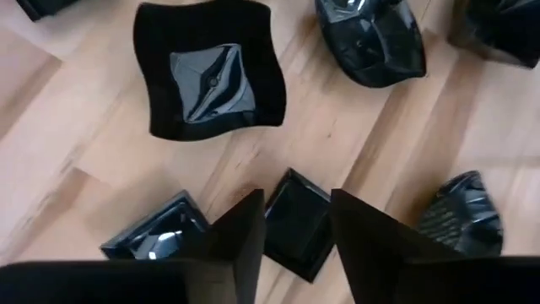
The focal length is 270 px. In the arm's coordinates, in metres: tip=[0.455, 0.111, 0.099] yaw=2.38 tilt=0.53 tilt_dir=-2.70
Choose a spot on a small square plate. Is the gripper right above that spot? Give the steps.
Small square plate: at (294, 224)
Spot straight below the gripper: (260, 193)
Error right in the image ≈ 0.027 m
Error up in the image ≈ -0.023 m
Image right, in the arm's axes = (cos(yaw), sin(yaw)) = (cos(2.38), sin(2.38)) = (-0.724, 0.690)
Image up, in the arm's axes = (-sin(yaw), cos(yaw)) = (-0.690, -0.724)
Move = error right · image right + error up · image up = 0.027 · (-0.724, 0.690) + (-0.023) · (-0.690, -0.724) = (-0.004, 0.035) m
New position = tip + move = (0.455, 0.111) + (-0.004, 0.035) = (0.451, 0.146) m
Distance to move = √((-0.004)² + 0.035²) = 0.035 m
Lined up (within 0.02 m)? 0.035 ≥ 0.02, so no
